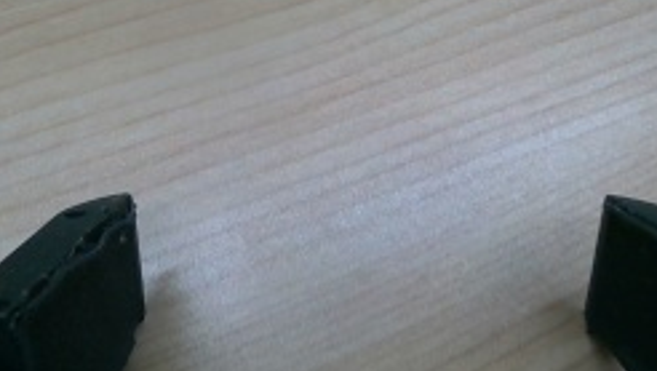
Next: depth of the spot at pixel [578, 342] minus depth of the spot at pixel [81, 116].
-0.020 m
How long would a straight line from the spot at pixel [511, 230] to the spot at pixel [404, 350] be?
0.032 m
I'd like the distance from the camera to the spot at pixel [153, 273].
0.104 m
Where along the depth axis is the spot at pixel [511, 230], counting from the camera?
0.111 m
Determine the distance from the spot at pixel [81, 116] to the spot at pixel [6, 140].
0.016 m
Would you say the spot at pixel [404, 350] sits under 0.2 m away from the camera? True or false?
True
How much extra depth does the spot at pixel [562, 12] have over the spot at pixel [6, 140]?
0.022 m
